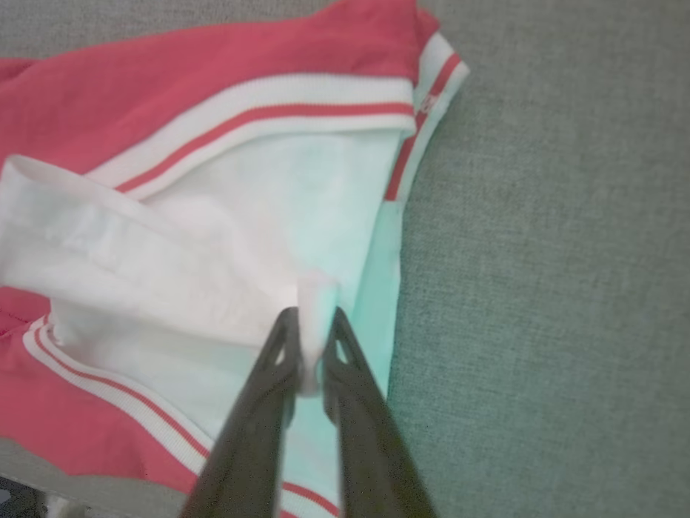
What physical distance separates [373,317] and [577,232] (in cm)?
7.5

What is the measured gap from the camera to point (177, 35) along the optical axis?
0.126 metres

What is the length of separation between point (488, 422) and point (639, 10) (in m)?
0.152

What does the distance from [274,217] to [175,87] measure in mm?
59

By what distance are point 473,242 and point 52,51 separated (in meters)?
0.184

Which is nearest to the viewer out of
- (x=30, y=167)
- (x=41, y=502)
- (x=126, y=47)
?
(x=30, y=167)

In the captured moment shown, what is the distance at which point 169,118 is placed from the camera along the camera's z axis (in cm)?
12.3

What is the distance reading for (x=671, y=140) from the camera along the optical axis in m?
0.133

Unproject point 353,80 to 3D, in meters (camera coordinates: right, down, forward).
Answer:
(0.002, -0.054, 0.115)

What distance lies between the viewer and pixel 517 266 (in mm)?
134

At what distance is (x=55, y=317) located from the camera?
0.124 m

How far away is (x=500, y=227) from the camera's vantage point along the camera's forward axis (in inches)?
5.29

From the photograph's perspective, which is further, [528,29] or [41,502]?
[41,502]

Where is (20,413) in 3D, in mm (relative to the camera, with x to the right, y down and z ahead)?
(-141, 67, 137)

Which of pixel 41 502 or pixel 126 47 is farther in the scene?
pixel 41 502

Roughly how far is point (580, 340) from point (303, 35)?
13.7 cm

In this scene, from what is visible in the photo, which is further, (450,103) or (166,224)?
(450,103)

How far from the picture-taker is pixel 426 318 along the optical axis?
13.5 cm

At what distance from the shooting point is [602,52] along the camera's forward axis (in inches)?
5.30

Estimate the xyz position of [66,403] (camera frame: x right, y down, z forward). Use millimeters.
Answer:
(-117, 61, 137)

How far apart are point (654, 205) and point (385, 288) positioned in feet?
0.310

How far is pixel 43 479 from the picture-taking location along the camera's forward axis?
15.8 centimetres

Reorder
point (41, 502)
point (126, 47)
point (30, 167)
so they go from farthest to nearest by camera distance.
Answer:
point (41, 502) → point (126, 47) → point (30, 167)
